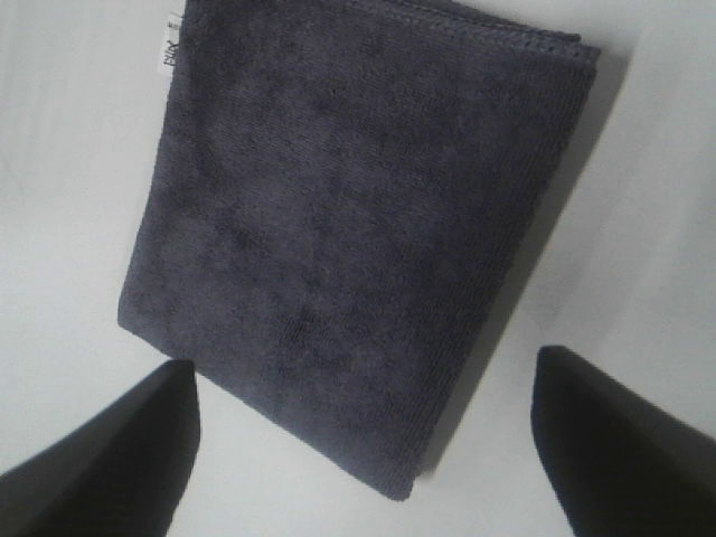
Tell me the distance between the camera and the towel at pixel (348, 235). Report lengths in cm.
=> 19.1cm
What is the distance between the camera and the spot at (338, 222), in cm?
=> 19.2cm
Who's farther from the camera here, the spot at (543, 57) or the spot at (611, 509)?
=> the spot at (543, 57)
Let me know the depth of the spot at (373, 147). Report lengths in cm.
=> 18.3cm
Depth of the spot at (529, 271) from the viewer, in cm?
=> 18.6cm
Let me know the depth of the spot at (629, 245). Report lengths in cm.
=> 17.4cm
